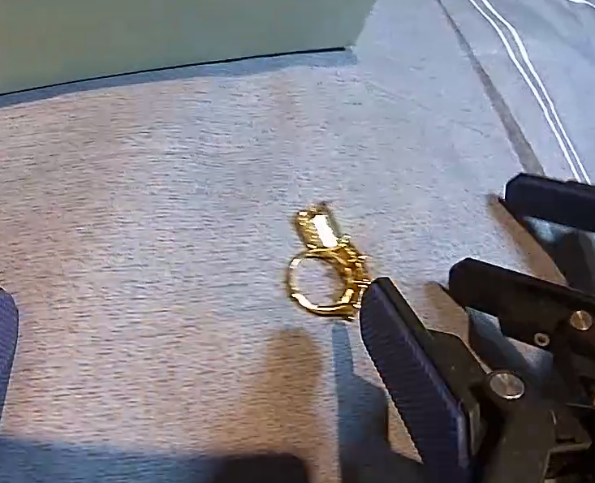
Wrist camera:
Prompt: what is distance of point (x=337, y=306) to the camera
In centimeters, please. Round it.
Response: Around 15 cm.

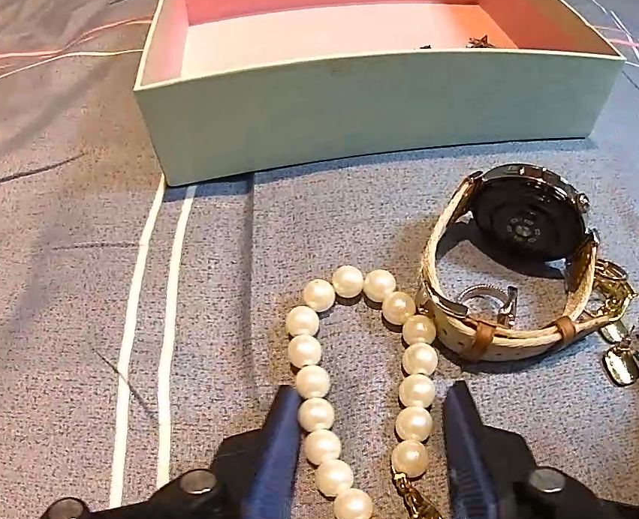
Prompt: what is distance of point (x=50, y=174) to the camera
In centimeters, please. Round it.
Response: Around 19 cm.

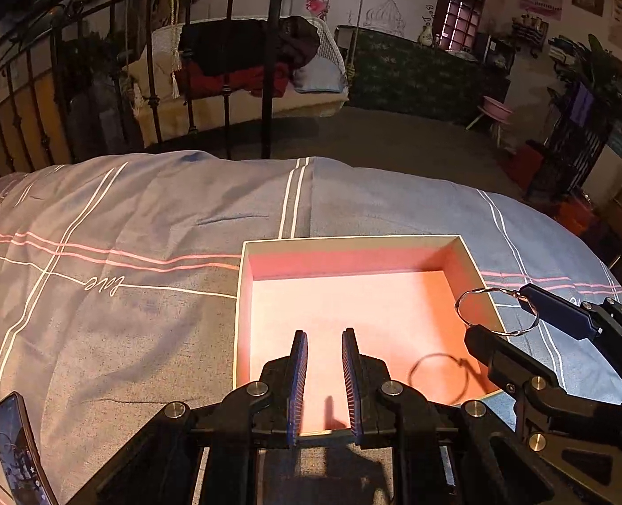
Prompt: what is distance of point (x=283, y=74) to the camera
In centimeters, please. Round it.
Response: Around 118 cm.

